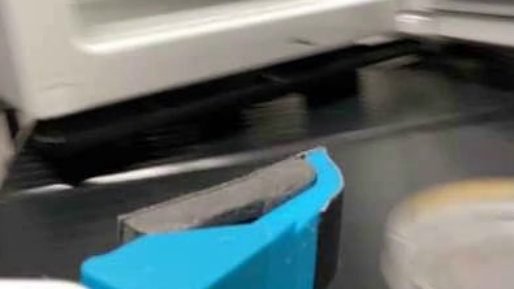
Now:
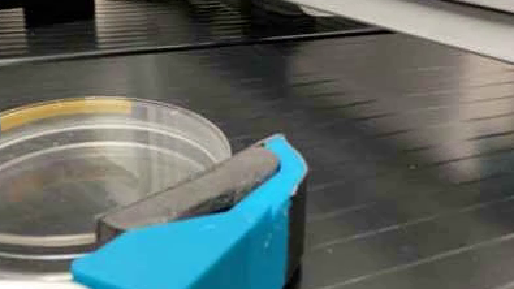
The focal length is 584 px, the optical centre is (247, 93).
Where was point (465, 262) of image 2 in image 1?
out of view
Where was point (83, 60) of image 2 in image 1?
[396, 133]
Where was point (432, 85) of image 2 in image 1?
out of view
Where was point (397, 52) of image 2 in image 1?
out of view
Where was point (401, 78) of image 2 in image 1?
out of view
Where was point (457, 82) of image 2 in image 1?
out of view
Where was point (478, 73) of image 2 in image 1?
out of view
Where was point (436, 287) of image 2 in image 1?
out of view
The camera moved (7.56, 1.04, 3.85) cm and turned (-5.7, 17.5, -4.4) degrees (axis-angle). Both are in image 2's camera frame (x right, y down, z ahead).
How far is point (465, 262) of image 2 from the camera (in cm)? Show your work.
Same point in image 1: out of view, so can't triangulate
Depth by eye ≈ 17.5 cm
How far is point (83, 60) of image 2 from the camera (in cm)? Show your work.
Same point in image 1: (396, 133)
Lens distortion: small
Corrected for the turn = (396, 133) rotated by (5.7, -17.5, 4.4) degrees = (213, 78)
Parallax in x = 213 - 83 = 130 px
Pixels from centre = 213 - 247 = -34 px
Depth = (focal length * move right - pixels from centre * move ahead) / parallax = (584 * 7.56 - (-34) * 3.85) / 130 = (4415.04 - (-130.9)) / 130 = 4545.94 / 130 = 35.0 cm
